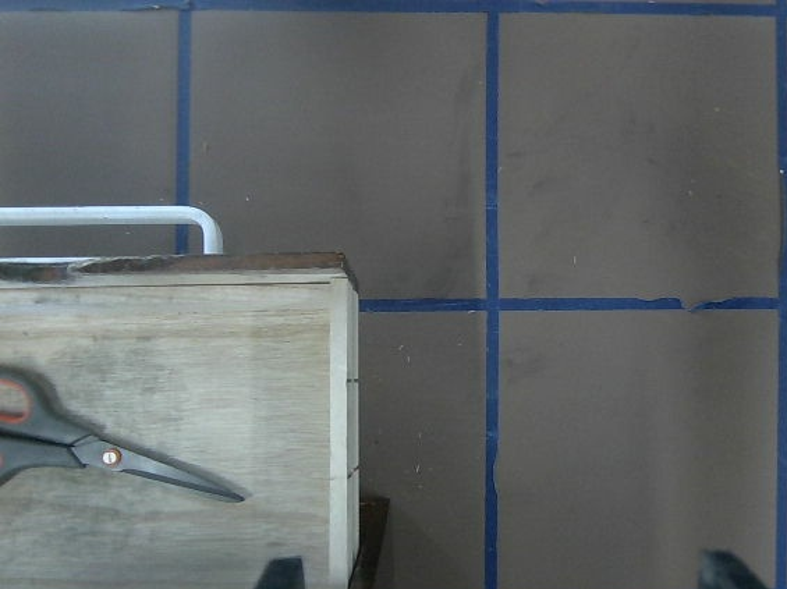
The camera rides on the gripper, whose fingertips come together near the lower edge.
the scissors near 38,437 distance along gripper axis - 210 millimetres
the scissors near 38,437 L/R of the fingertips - Left
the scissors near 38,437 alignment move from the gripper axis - Left 252 millimetres and down 23 millimetres
